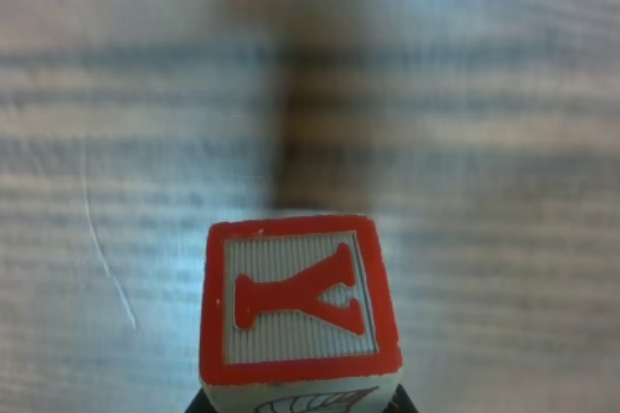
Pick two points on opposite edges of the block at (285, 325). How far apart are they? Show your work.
True size ≈ 2.9 cm
Opposite edges: (202, 330), (394, 319)
Size in pixels = √((394 − 202)² + (330 − 319)²) = 192 px
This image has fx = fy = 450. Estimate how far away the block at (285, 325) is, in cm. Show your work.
Distance = focal length × true size / size in pixels = 450 × 2.9 / 192 = 6.8 cm
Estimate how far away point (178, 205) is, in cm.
11.8
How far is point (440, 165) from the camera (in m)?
0.11
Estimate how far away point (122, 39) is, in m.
0.10
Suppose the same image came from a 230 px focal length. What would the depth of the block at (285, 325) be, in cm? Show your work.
Distance = focal length × true size / size in pixels = 230 × 2.9 / 192 = 3.5 cm
